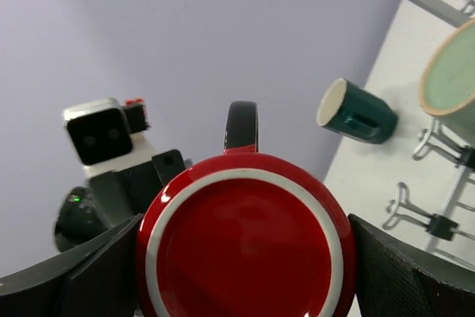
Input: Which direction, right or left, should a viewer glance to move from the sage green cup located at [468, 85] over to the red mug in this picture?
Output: left
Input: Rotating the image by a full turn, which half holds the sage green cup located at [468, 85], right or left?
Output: right
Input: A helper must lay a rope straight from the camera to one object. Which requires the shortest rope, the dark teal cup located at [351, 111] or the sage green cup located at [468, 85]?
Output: the sage green cup
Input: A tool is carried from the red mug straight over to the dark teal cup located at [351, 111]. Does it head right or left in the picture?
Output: right
